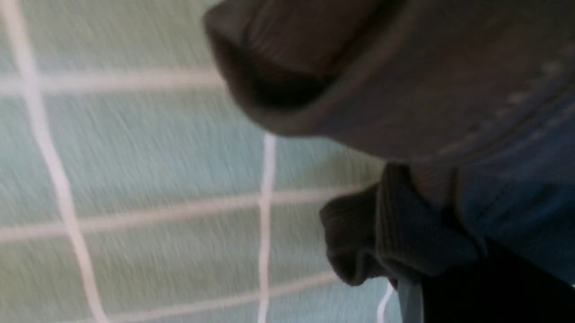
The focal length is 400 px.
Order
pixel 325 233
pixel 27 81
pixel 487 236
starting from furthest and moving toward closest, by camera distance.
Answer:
pixel 325 233
pixel 487 236
pixel 27 81

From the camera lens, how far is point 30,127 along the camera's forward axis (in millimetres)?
81

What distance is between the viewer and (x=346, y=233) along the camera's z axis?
0.369 feet

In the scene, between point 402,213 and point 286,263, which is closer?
point 402,213

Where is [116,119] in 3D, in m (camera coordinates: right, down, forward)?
(-0.036, -0.010, 0.086)

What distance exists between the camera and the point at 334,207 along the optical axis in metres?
0.115

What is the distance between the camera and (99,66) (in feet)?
0.257

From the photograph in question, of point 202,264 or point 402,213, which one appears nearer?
point 402,213

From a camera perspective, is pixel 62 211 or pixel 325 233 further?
pixel 325 233

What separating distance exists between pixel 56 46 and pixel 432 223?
84mm

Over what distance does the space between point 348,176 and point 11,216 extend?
0.082m

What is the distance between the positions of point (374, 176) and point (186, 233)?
55 millimetres

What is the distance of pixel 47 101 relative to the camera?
0.079 m

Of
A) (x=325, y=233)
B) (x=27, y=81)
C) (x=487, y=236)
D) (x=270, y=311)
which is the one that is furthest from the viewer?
(x=270, y=311)

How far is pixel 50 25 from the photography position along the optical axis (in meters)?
0.072

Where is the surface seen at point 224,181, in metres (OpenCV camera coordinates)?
(-0.016, 0.004, 0.103)

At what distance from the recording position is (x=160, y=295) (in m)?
0.118

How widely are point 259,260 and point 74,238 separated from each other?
1.97 inches

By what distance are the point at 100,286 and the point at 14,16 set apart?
0.070 m

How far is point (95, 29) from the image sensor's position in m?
0.075

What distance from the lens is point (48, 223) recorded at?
9.4cm

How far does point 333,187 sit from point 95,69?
6.6cm

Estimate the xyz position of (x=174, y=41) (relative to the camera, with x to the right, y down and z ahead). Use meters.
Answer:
(-0.022, -0.025, 0.080)
